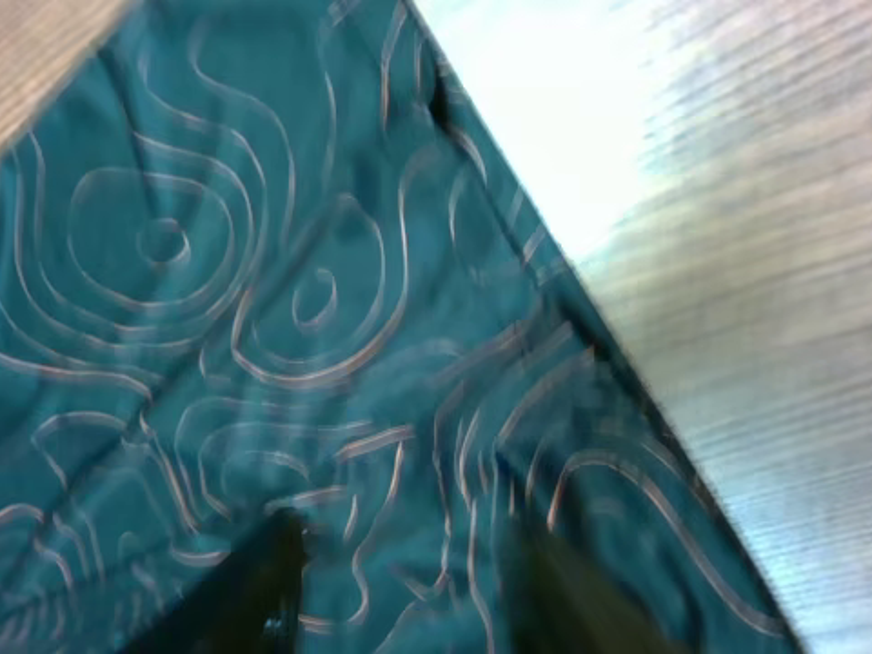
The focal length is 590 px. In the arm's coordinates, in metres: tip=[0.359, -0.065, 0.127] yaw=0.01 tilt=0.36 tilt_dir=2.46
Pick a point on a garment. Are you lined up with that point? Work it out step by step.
Garment: pixel (237, 317)
Going straight down, the gripper lands at: (501, 349)
Offset right in the picture: about -0.114 m
Offset up in the picture: about 0.005 m
Picture right, in the arm's axes = (cos(yaw), sin(yaw)) = (cos(0.01), sin(0.01)) = (1.000, 0.010)
Picture up, in the arm's axes = (-sin(yaw), cos(yaw)) = (-0.010, 1.000)
Move = offset right * picture right + offset up * picture up = -0.114 * (1.000, 0.010) + 0.005 * (-0.010, 1.000) = (-0.114, 0.004) m
Target = tip + move = (0.359, -0.065) + (-0.114, 0.004) = (0.245, -0.061) m
Length of the move = sqrt((-0.114)^2 + 0.004^2) = 0.114 m
Lined up (within 0.02 m)? 0.114 >= 0.02, so no
